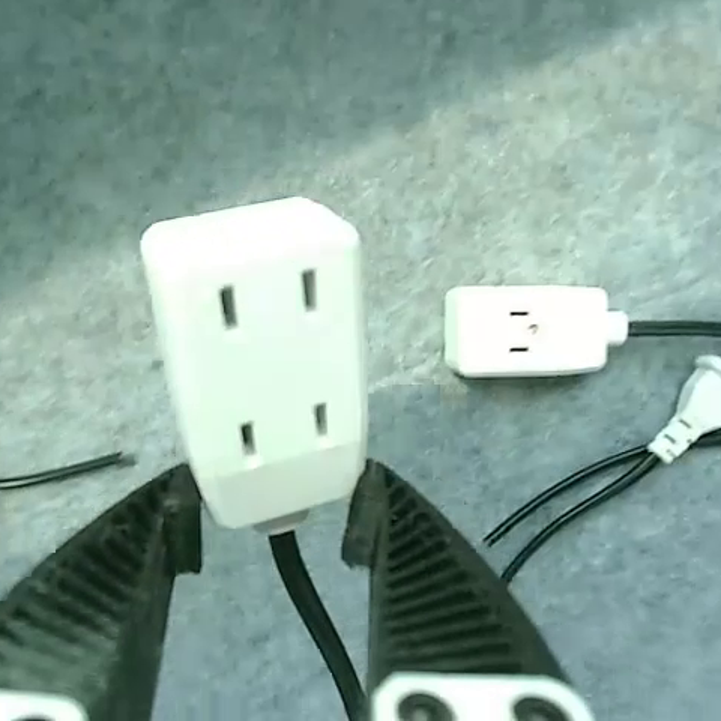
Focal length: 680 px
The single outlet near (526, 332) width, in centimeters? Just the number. 3.0
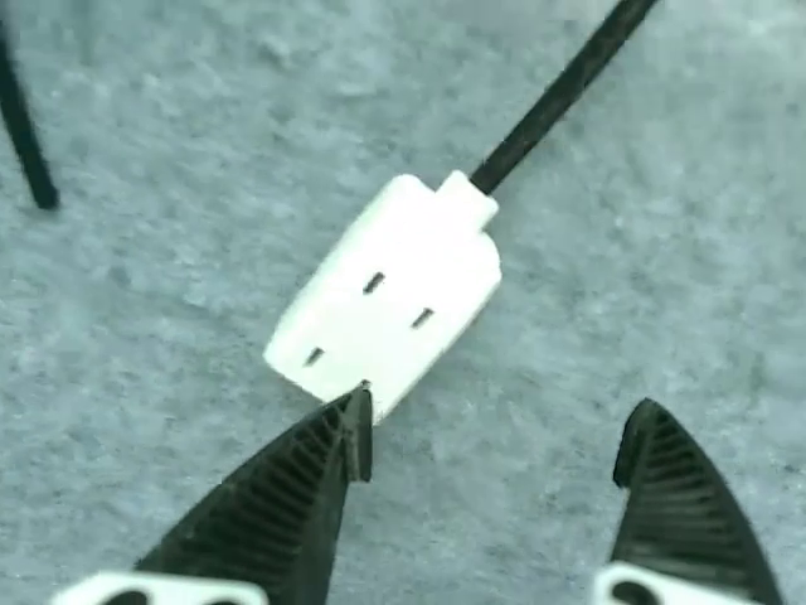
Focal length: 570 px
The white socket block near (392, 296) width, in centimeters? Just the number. 3.2
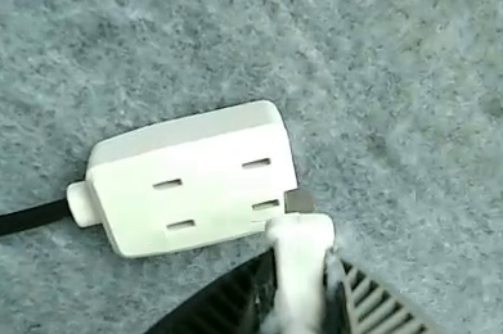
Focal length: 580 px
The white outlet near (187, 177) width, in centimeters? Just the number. 3.4
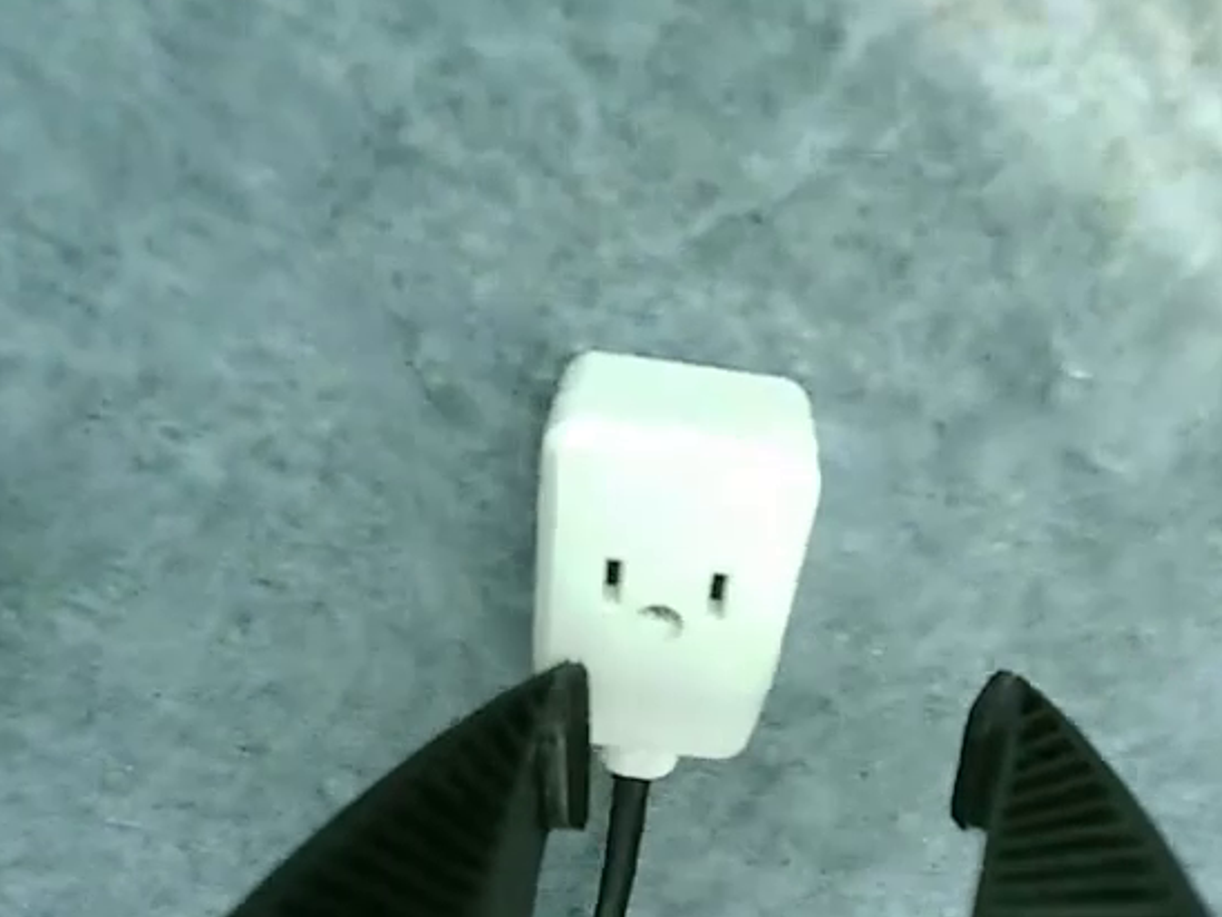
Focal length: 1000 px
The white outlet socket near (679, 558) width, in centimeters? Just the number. 3.1
